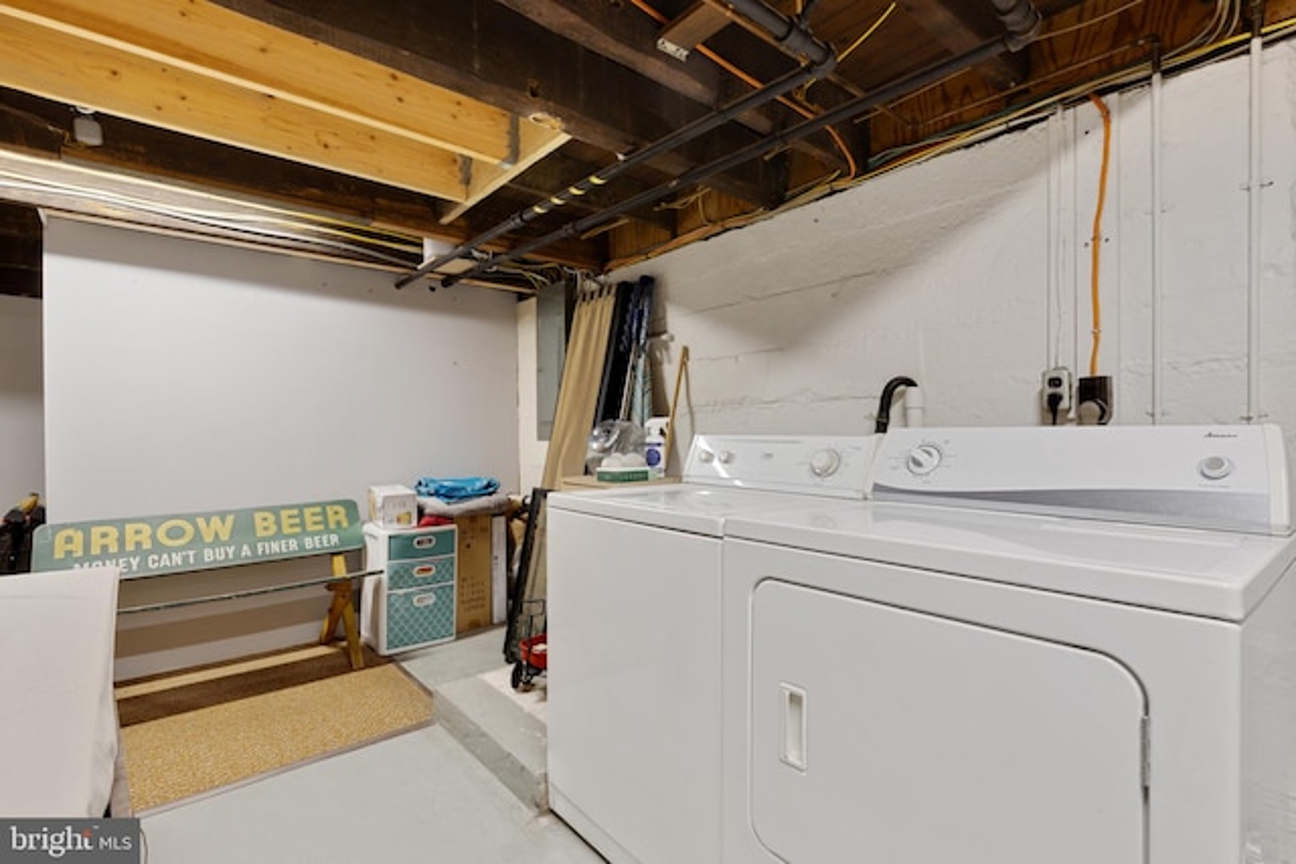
### Camera distance of the electrical wire at x=1098, y=225 (centimetres)?
164 cm

### What depth does the camera see the surface at x=1232, y=488 at (centimetres)?
118 cm

### what is distance between the surface at x=1213, y=693 and the electrical wire at x=1098, y=225
(Unit: centimetres)
120 cm

### Please verify whether the lens is less than 73 cm from the surface at x=1213, y=85.
no

### How far is the surface at x=646, y=644 from where the picture was taken (centimetres)?
152 cm

### How far is it from the surface at x=1213, y=85 over to the surface at x=1232, y=488 (centimetres)?
94 cm

### What's the distance from my viewpoint to the surface at x=1213, y=693 (centimetres)?
84 cm

